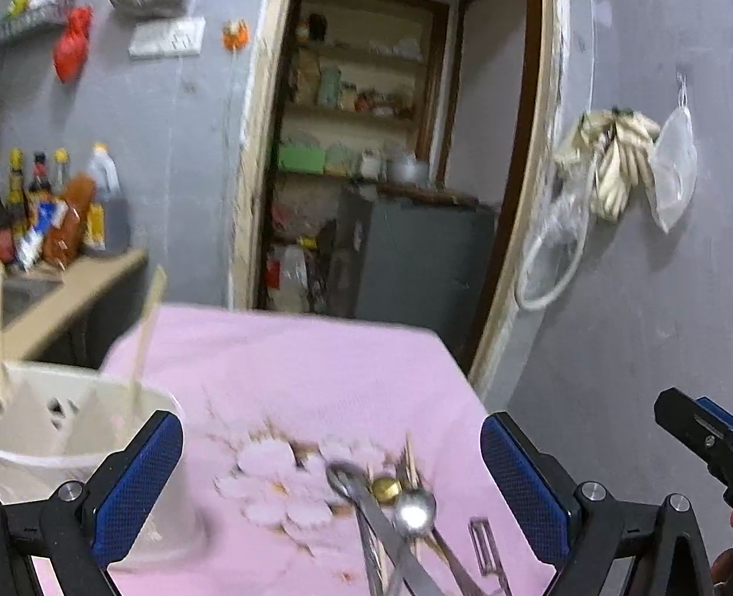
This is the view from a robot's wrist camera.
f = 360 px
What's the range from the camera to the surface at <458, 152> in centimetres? 169.5
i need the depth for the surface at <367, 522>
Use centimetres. 24.3
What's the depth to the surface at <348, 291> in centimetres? 140.7
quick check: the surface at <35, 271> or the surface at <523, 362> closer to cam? surface at <35, 271>
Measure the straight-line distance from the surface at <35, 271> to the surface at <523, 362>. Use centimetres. 129.8
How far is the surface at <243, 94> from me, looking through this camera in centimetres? 64.7
